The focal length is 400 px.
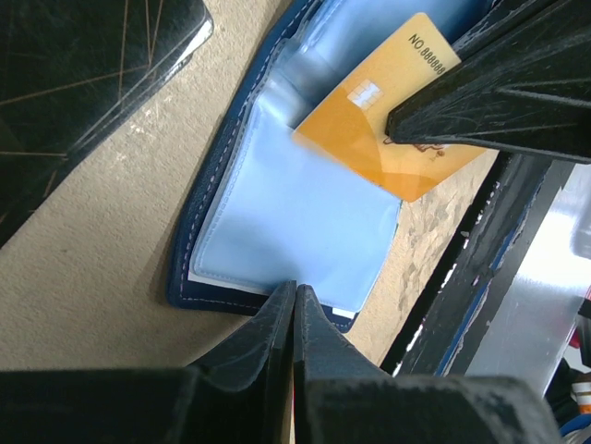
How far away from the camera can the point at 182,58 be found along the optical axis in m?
0.076

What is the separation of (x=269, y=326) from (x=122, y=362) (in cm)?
5.1

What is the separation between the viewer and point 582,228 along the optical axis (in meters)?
0.475

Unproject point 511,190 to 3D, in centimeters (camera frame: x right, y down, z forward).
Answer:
(15.4, -2.3, 27.4)

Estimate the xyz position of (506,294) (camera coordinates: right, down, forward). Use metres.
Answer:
(0.184, 0.063, 0.333)

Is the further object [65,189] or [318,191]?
[318,191]

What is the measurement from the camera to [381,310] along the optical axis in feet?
0.699

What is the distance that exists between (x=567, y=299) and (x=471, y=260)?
38.0 centimetres

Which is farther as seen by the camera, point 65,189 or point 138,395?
point 65,189

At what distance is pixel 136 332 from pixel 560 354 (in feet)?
2.369

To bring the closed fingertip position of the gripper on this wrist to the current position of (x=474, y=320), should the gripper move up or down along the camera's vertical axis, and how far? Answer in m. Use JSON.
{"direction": "down", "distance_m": 0.050}

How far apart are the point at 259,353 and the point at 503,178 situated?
0.242 m

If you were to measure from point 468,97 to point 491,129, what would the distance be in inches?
0.90

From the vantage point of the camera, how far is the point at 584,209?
0.452m

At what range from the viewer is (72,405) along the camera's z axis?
1.26 inches

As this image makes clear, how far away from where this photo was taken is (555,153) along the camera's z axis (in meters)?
0.138

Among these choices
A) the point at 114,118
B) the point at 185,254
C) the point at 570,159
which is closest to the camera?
the point at 114,118

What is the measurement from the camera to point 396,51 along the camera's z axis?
4.58 inches

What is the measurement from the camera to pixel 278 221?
0.445 ft

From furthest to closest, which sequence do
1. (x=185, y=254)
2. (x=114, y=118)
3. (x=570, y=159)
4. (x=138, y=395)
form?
(x=570, y=159) > (x=185, y=254) > (x=114, y=118) > (x=138, y=395)

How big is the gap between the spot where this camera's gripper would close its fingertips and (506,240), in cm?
21.8

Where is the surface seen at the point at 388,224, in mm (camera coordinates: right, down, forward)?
(42, 1, 177)

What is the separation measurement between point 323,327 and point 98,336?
0.063 meters

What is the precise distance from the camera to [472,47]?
0.396 feet

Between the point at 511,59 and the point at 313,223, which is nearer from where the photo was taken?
the point at 511,59

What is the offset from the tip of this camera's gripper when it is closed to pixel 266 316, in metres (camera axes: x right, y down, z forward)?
(-0.008, -0.001, -0.043)

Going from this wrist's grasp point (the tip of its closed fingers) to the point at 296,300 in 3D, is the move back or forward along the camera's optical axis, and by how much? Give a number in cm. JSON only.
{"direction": "back", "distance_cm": 2.5}
